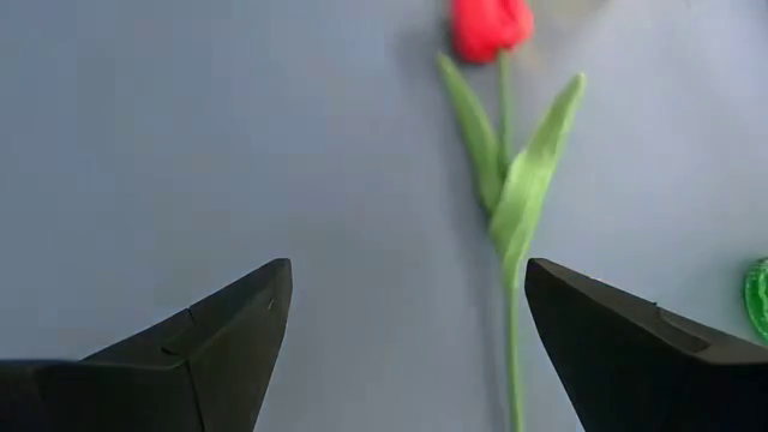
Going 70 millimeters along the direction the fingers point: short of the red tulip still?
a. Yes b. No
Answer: a
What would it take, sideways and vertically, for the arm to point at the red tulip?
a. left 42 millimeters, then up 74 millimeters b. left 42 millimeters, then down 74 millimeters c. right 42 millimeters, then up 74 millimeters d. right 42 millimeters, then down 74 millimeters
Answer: c
